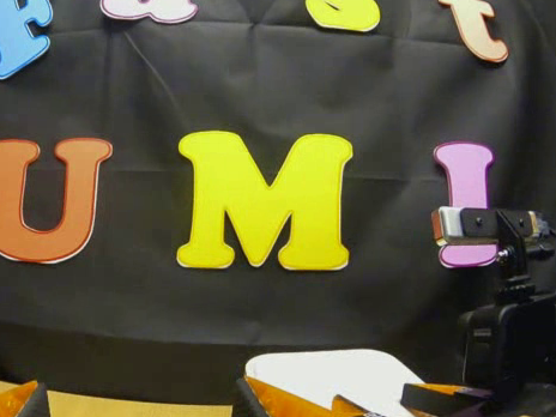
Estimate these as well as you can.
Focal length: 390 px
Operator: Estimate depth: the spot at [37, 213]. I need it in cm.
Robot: 72.7 cm
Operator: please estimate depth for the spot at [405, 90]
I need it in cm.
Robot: 85.8 cm
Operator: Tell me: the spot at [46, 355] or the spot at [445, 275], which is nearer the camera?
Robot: the spot at [46, 355]
